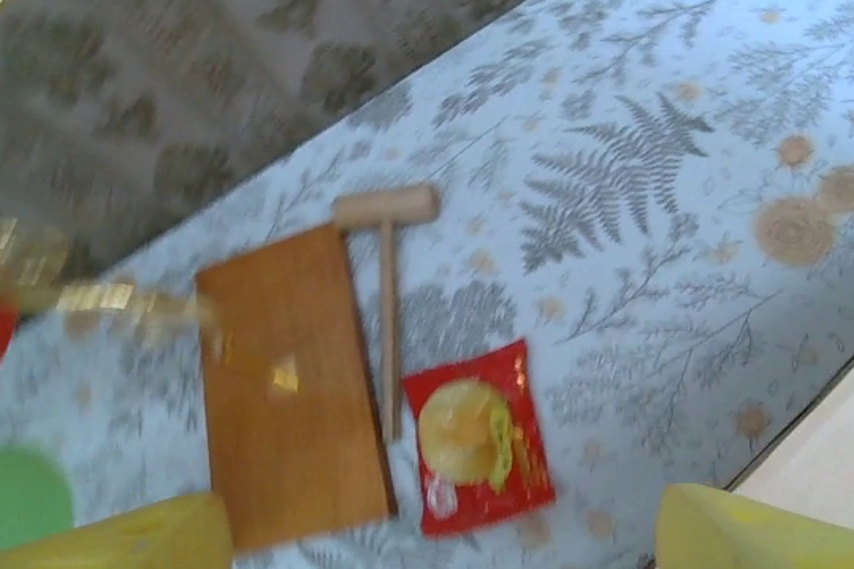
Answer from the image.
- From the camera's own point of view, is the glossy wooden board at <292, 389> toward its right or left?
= left
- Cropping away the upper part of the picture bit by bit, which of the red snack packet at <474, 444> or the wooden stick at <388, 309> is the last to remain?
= the red snack packet
